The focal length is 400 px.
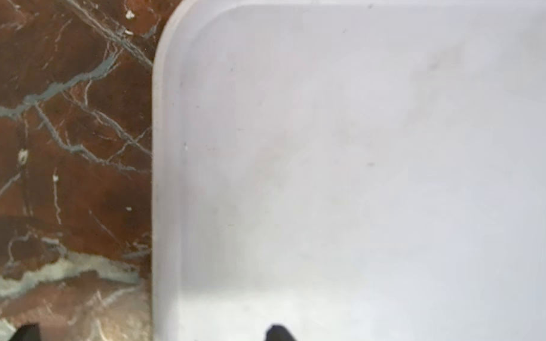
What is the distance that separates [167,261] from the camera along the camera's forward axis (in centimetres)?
13.2

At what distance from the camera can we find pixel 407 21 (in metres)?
0.152

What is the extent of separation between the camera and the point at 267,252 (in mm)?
146

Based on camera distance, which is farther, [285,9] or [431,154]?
[431,154]

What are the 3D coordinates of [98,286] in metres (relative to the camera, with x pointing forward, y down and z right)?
(0.132, 0.038, -0.060)

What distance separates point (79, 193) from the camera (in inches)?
4.99

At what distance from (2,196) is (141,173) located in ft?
0.158

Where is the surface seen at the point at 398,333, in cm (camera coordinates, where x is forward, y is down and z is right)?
(16.5, 5.2, 4.0)

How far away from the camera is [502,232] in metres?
0.172

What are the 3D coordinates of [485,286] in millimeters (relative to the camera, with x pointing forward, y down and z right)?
(173, 36, 69)

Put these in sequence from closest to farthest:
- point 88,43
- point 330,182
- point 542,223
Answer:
1. point 88,43
2. point 330,182
3. point 542,223

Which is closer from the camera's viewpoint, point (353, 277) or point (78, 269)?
point (78, 269)

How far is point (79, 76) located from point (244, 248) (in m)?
0.078

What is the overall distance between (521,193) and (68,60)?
6.42 inches

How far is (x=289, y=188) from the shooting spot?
0.146 meters

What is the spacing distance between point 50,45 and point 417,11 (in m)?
0.126

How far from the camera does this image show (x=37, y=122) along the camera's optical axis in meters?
0.120

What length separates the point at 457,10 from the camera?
0.514 feet

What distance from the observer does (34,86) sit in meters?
0.118

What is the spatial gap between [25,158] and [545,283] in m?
0.186

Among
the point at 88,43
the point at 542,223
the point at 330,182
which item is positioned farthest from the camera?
the point at 542,223

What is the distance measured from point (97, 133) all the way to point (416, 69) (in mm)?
112

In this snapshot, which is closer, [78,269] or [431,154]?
[78,269]
